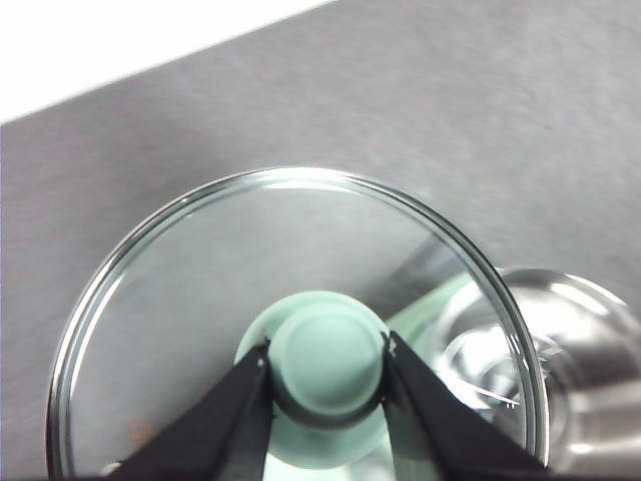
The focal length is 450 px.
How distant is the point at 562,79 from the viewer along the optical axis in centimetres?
56.5

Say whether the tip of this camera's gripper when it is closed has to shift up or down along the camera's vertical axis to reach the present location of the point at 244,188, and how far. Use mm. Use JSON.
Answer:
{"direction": "up", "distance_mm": 49}

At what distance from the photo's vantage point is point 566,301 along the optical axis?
0.308m

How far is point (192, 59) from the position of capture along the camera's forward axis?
20.18 inches

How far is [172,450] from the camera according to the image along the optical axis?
0.073 m

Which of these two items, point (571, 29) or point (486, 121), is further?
point (571, 29)

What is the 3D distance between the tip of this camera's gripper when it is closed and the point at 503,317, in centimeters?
7.3

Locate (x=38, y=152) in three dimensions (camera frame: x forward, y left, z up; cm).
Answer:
(44.3, 28.0, 8.5)

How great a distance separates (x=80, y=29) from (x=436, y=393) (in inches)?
18.64

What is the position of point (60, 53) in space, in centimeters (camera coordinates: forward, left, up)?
(42.9, 25.1, 17.6)

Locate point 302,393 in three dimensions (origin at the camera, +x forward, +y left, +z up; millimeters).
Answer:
(104, 6, -35)

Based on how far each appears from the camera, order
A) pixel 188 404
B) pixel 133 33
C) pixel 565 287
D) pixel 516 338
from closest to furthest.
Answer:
1. pixel 516 338
2. pixel 565 287
3. pixel 188 404
4. pixel 133 33

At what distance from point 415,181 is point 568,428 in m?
0.261

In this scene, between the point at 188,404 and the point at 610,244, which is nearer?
the point at 188,404

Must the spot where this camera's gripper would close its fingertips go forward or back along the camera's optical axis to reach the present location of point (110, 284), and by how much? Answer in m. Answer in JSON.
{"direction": "forward", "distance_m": 0.028}

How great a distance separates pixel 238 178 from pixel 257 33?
438 millimetres

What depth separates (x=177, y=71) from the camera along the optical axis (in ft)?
1.650

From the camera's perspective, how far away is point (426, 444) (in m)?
0.081

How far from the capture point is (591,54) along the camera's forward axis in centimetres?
59.0

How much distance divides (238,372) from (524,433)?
0.105 metres

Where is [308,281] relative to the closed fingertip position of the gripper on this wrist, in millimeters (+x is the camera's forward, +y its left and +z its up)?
(288, 18, -7)

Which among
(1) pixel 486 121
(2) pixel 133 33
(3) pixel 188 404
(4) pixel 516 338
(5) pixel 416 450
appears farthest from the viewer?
(1) pixel 486 121

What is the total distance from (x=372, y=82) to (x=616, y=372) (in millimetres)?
378

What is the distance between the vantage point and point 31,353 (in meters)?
0.370

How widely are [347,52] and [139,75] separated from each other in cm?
23.6

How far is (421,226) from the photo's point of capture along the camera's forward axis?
0.582 feet

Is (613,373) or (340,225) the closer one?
(613,373)
